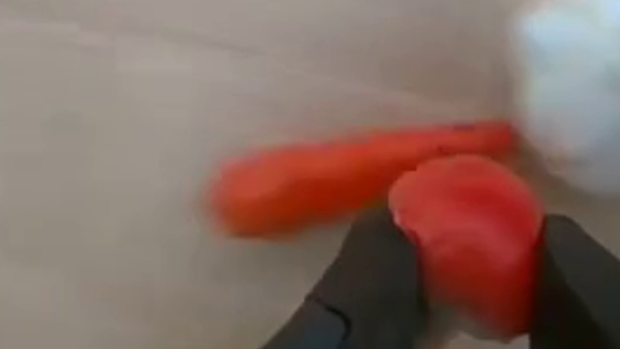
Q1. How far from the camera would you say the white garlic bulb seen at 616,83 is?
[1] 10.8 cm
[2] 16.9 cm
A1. 1

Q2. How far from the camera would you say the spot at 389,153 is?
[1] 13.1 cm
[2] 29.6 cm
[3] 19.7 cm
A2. 1

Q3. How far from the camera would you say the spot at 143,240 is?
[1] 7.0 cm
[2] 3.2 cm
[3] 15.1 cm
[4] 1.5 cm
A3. 3

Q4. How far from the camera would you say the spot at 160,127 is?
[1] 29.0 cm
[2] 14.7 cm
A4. 2

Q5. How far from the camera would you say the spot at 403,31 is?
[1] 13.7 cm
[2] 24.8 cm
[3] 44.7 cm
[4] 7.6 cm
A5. 1

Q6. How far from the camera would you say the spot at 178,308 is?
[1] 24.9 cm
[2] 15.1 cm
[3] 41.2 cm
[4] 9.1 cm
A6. 2

